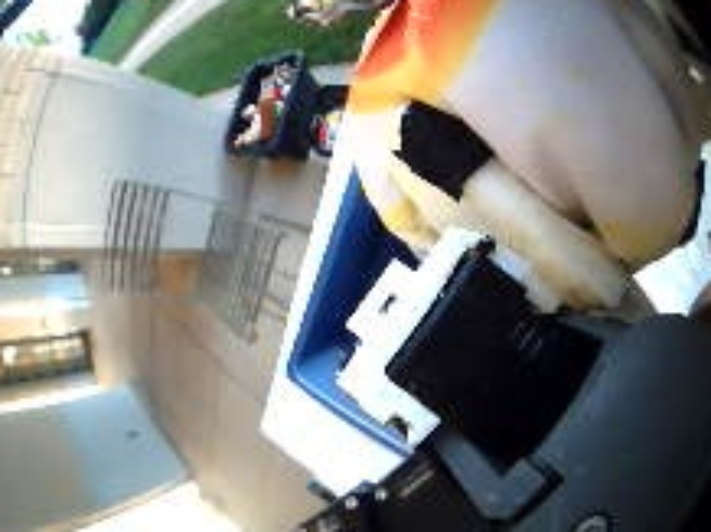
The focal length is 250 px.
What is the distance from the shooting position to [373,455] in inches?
12.04

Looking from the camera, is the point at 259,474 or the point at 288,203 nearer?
the point at 288,203

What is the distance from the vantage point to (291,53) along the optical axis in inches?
36.56

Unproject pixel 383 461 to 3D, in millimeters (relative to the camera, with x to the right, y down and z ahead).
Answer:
(52, 277, 300)

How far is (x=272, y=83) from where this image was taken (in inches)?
41.70

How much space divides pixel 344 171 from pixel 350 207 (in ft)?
0.436

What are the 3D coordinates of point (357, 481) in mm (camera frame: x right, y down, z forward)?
(19, 336, 314)

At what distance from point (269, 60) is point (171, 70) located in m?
2.493

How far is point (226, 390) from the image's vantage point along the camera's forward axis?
1.598 metres

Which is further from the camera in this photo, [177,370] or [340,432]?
[177,370]

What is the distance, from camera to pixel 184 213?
41.81 inches

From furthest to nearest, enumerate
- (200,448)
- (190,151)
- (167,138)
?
(200,448), (190,151), (167,138)

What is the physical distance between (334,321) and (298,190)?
1152 mm

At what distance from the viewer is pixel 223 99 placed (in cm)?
162.3

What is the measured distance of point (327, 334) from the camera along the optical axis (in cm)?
27.3

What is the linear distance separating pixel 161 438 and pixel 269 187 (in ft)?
11.712

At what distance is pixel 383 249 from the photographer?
29.6 cm

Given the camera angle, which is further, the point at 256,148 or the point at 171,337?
the point at 171,337

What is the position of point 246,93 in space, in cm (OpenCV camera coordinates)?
(-55.0, -94.9, 107.9)

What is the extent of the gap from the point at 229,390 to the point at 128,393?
114.88 inches

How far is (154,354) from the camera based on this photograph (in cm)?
212.4

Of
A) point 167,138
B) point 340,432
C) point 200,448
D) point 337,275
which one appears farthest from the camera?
point 200,448

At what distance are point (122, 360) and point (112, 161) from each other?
3906 millimetres
